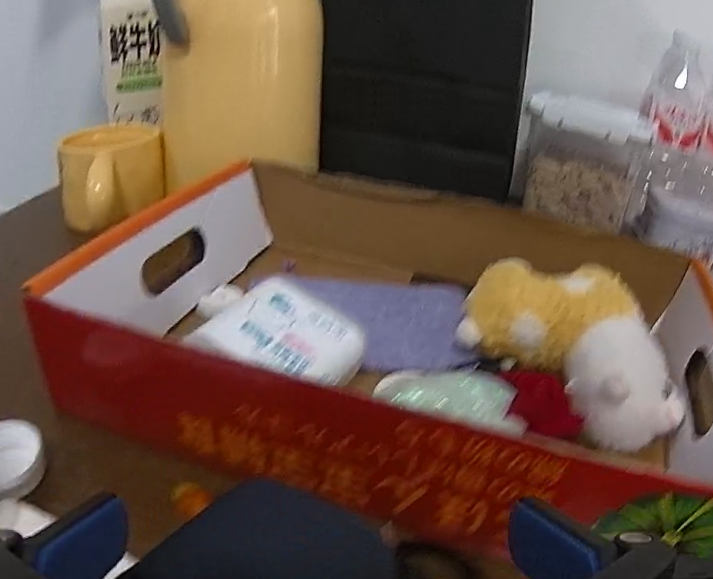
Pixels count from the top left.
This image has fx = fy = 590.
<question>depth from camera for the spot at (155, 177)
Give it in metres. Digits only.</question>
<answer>0.490</answer>
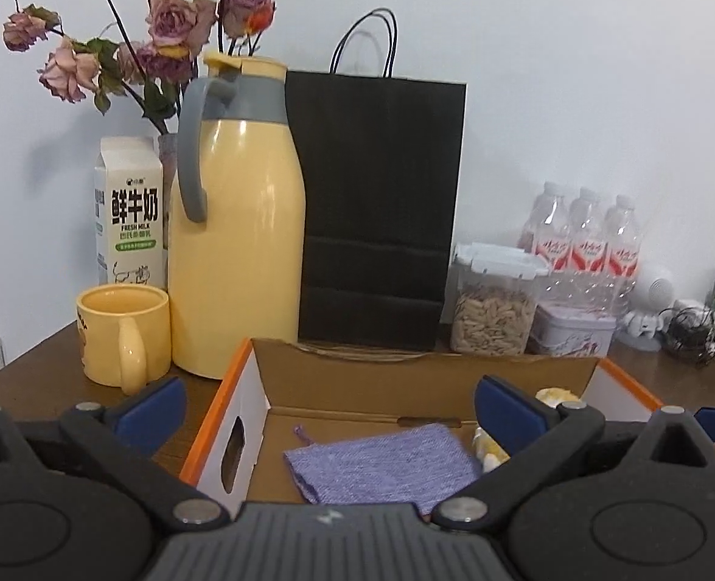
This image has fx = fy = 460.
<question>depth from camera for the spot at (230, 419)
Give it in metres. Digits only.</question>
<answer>0.275</answer>
